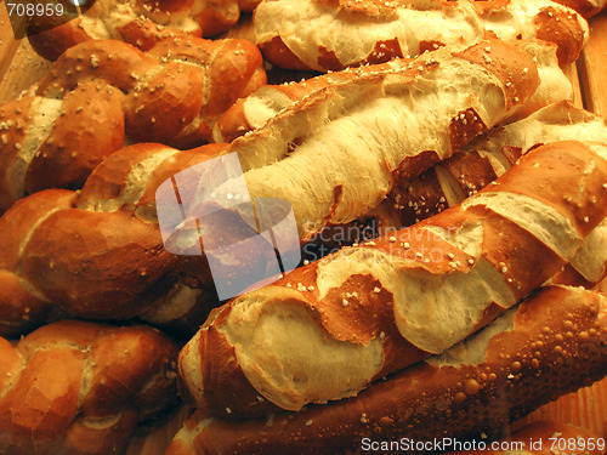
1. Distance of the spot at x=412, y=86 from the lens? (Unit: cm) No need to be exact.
Depth: 38 centimeters.
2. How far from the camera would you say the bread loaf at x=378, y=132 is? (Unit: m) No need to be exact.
0.37 meters.
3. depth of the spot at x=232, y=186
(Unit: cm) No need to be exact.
Close to 35 centimeters.
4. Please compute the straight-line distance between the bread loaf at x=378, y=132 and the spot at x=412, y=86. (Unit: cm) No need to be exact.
approx 3 centimeters
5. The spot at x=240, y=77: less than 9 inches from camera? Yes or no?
No
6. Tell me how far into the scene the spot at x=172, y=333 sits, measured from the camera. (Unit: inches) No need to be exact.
I'd say 16 inches.
